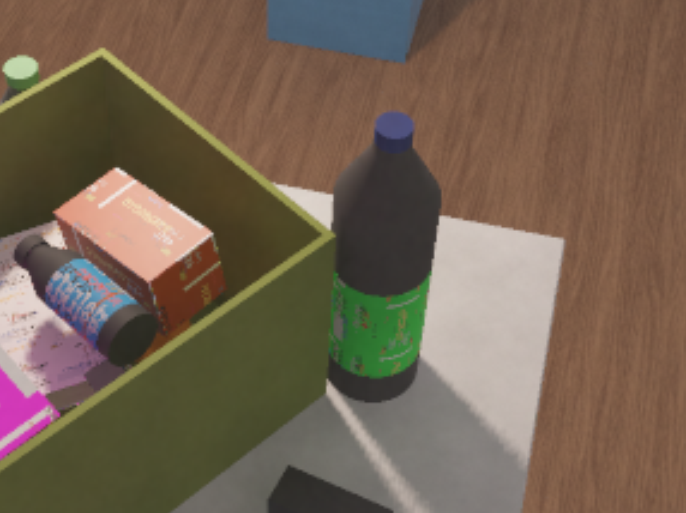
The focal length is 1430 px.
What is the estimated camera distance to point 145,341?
113.0 centimetres

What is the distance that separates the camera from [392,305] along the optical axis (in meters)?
1.20

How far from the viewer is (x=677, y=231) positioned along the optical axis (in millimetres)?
2593

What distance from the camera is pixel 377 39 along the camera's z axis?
281.4 cm

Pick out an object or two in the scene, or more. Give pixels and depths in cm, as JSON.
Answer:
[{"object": "box", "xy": [145, 248], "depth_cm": 113.9}]

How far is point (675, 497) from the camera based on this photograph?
2232 mm

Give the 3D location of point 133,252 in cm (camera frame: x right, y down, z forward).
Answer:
(-16.7, -0.3, 113.7)

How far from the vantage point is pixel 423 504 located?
1.24m

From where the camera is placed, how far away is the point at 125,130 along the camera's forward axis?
131.7 cm

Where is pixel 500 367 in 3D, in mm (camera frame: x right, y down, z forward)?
(147, 104, 1341)

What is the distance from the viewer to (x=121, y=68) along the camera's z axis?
4.139ft
